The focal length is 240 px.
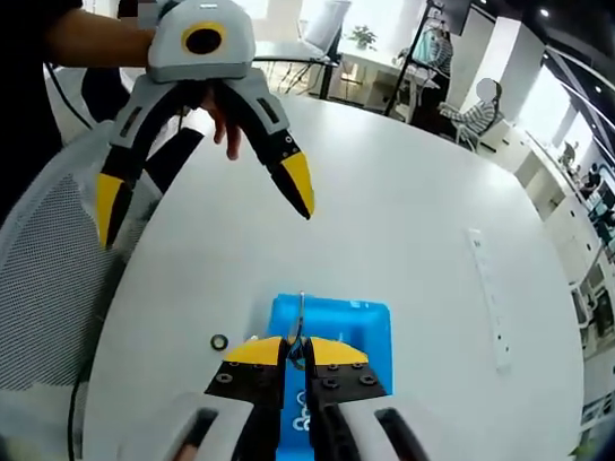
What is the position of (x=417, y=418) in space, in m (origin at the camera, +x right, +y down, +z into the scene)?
(0.032, 0.053, 0.046)

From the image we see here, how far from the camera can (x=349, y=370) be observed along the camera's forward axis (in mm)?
77

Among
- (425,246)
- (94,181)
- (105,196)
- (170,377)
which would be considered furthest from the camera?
(425,246)

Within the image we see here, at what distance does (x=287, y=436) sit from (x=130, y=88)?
0.844 meters

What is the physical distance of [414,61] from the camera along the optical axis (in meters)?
1.325

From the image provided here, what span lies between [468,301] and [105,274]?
554mm

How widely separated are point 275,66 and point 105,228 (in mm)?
3710

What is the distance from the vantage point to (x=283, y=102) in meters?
0.617

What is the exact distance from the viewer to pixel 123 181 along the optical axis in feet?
0.397

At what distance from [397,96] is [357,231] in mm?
2353

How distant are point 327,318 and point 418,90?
7.740ft

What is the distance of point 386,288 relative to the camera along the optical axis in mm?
311

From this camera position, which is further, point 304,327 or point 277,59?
point 277,59

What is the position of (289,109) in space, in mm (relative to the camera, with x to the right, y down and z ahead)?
(-46, -333, 595)

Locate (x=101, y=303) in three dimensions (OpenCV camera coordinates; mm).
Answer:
(-277, 99, 222)

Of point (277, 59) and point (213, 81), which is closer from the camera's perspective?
point (213, 81)

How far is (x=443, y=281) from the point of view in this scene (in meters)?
0.336

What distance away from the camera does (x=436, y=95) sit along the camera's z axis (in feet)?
5.989

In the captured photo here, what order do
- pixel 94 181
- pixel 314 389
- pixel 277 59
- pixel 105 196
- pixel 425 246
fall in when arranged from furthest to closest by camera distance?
1. pixel 277 59
2. pixel 425 246
3. pixel 94 181
4. pixel 105 196
5. pixel 314 389

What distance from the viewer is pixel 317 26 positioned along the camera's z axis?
715 millimetres

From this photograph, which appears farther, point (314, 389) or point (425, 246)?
point (425, 246)

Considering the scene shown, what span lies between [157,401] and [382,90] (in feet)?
9.516

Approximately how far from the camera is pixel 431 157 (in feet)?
1.930
